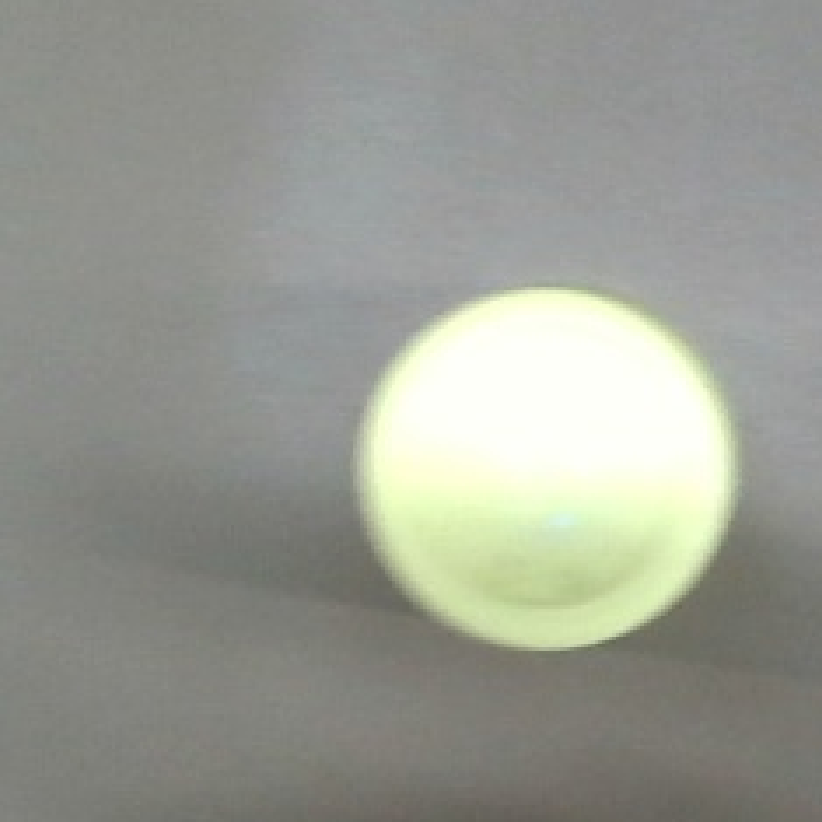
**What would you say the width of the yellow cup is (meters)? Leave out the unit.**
0.060

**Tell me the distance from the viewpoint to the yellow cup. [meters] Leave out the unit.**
0.206

